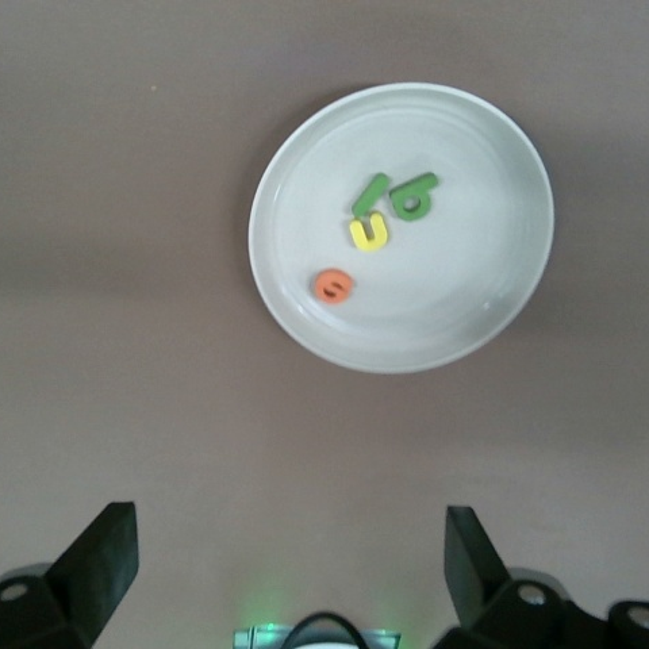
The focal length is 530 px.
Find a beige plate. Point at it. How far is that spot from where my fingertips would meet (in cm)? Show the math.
Where the fingertips would meet: at (296, 517), depth ≈ 16.4 cm
Beige plate: at (477, 276), depth ≈ 37.4 cm
Ahead = object depth − fingertip depth = 37.4 − 16.4 = 21.0 cm
Right of the fingertips ≈ 11.6 cm
Down from the fingertips ≈ -9.6 cm
Distance = √(ahead² + right² + down²) = √(21.0² + 11.6² + (-9.6)²) = 25.8 cm
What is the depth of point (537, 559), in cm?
54.2
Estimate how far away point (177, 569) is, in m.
0.538
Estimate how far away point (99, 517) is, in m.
0.137
